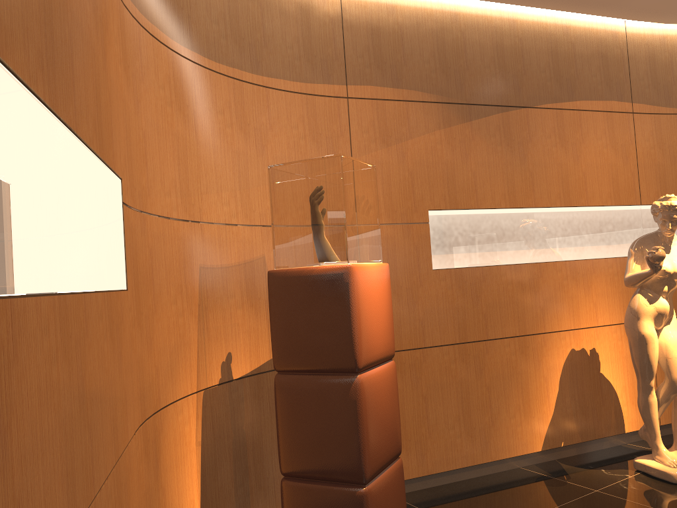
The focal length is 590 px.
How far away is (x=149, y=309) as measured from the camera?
2427 millimetres

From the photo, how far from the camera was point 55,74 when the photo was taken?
1.34 metres

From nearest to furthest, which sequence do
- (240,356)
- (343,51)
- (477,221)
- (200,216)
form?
(200,216), (240,356), (343,51), (477,221)

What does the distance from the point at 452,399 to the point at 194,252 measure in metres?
2.07

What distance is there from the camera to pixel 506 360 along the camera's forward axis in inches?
163

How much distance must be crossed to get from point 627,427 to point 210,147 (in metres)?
3.72

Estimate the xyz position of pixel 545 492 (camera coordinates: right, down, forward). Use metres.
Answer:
(1.31, 1.50, 3.70)

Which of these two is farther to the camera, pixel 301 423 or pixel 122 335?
pixel 301 423

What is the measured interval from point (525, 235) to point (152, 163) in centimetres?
277

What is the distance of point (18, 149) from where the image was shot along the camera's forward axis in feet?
3.51

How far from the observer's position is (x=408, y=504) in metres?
3.66

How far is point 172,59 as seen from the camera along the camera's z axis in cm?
285

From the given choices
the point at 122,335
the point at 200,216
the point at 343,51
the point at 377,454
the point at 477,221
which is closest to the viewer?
the point at 122,335

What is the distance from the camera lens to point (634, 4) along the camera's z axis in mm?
4360

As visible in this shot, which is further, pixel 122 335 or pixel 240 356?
pixel 240 356

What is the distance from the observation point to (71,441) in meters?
1.29

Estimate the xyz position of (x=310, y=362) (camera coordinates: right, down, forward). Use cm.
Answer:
(-13, 49, 267)

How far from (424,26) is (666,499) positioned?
3360 mm

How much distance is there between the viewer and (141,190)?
2.43m

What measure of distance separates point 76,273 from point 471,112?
331 cm

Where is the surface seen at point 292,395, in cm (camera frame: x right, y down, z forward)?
(-21, 66, 271)

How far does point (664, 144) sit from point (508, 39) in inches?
64.9

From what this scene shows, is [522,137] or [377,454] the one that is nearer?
[377,454]
